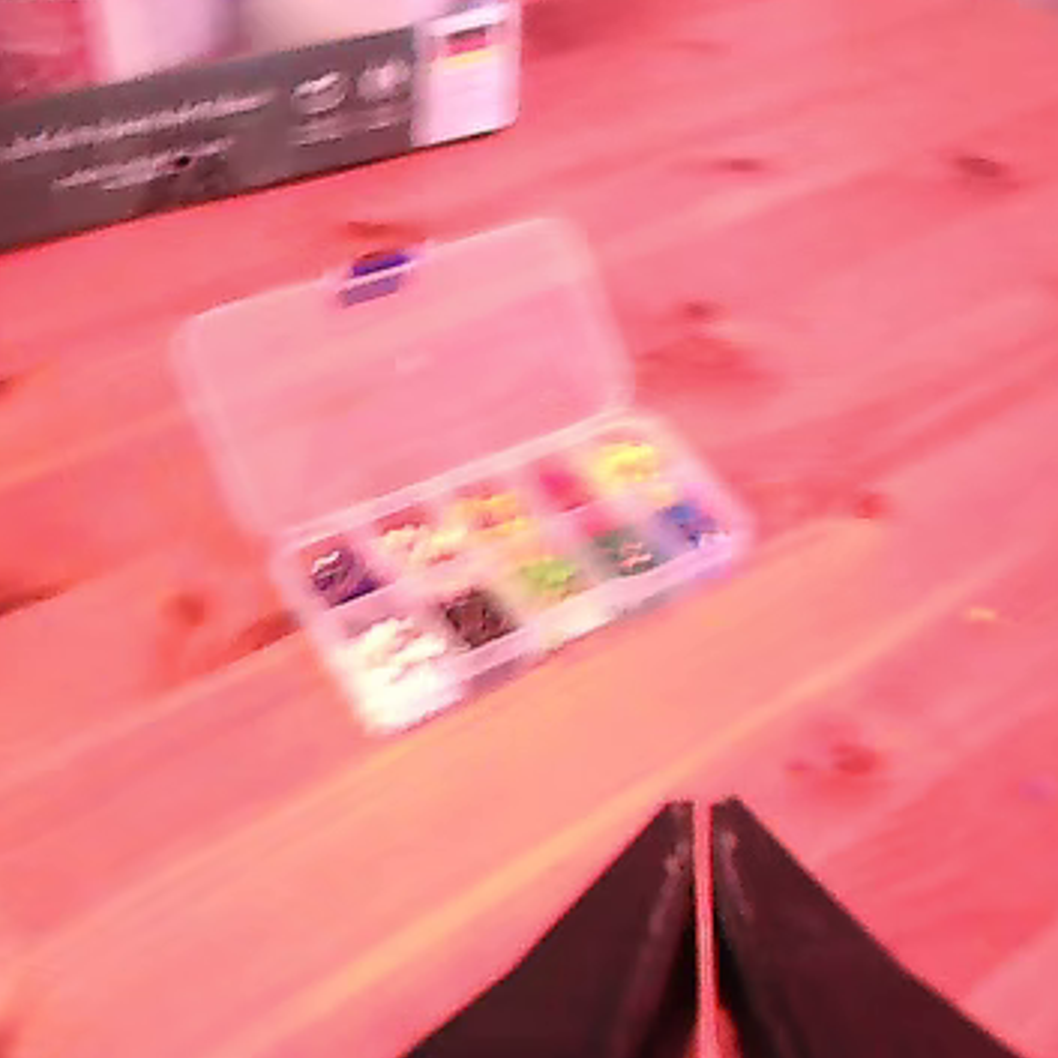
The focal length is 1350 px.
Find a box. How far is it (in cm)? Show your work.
Position in the image: (418, 418)
Edge pixels: (269, 538), (625, 360)
Apparent size = sqrt((625 - 269)^2 + (538 - 360)^2) = 398 px
Actual size ≈ 12.9 cm
Distance from the camera = focal length * actual size / apparent size = 1350 * 12.9 / 398 = 43.8 cm
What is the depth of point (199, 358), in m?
0.376
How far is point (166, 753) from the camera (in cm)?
34.6
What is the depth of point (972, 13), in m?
0.716
